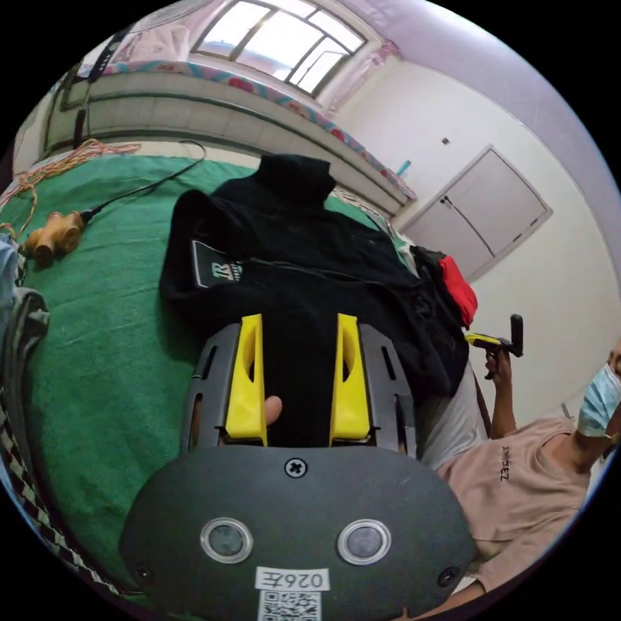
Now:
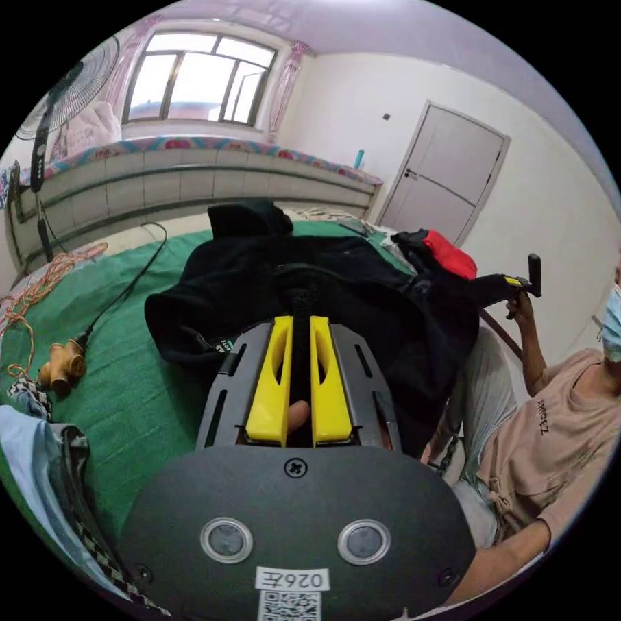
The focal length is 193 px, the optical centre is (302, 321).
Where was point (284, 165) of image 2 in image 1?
[333, 143]
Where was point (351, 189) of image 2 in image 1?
[386, 192]
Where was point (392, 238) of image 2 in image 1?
[411, 248]
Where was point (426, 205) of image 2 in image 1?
[449, 236]
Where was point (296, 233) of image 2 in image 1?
[328, 206]
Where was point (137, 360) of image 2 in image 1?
[137, 250]
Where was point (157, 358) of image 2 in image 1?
[161, 255]
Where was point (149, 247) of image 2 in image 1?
[184, 160]
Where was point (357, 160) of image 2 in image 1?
[401, 168]
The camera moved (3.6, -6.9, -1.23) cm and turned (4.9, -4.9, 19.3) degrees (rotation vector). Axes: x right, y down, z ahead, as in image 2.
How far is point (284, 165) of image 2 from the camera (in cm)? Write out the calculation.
Same point in image 1: (333, 143)
Lens distortion: too large to triangulate
Estimated depth: about 134.2 cm
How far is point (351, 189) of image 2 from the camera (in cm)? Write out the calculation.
Same point in image 1: (386, 192)
Lens distortion: too large to triangulate
Estimated depth: about 214.4 cm
